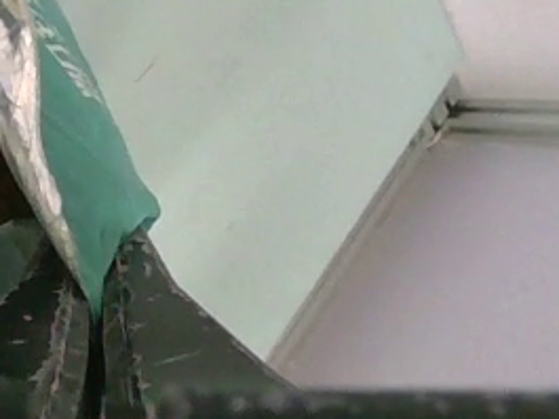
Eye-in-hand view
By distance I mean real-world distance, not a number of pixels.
Between the spot at pixel (x=344, y=112) and the spot at pixel (x=224, y=142), the distance is 14.2 cm.
The Euclidean distance from the spot at pixel (x=467, y=415) to the spot at pixel (x=328, y=171) measures 71.7 cm.
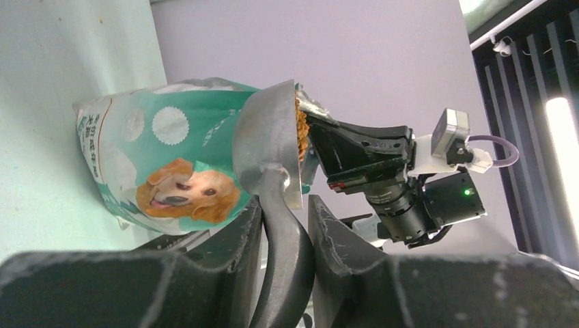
Between the spot at pixel (x=156, y=183) and the spot at pixel (x=512, y=216), the distance is 287.9 cm.
The Euclidean distance from the spot at pixel (x=491, y=67) to the spot at pixel (x=370, y=156) measures 281.4 cm.
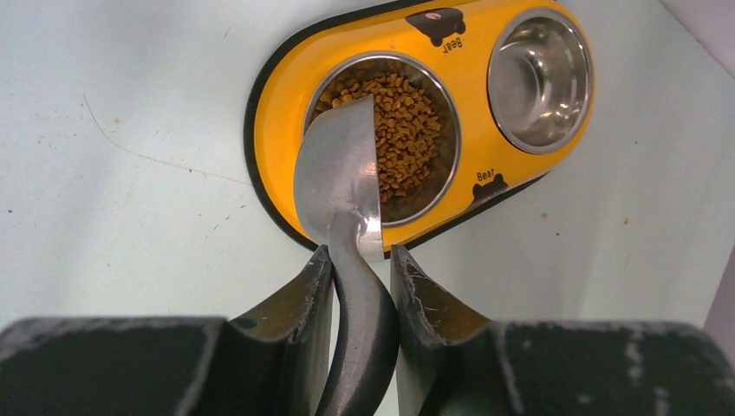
Between the spot at pixel (x=40, y=118) and the spot at pixel (x=155, y=295), the distance is 14.6 cm.
The Euclidean distance from the spot at pixel (x=591, y=126) to the spot at pixel (x=512, y=103) measures 13.2 cm.
